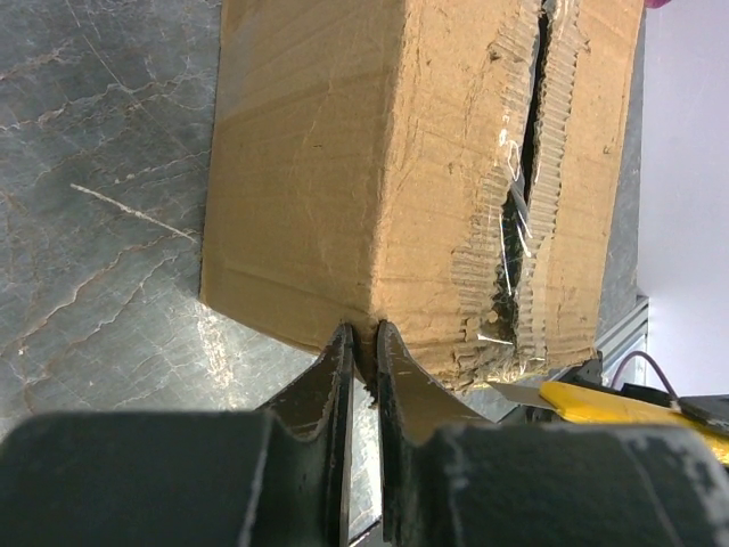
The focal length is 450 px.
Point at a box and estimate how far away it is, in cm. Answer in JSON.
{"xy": [370, 153], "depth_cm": 13.7}
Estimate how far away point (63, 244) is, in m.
0.226
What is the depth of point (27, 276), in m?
0.218
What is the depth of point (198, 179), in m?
0.266
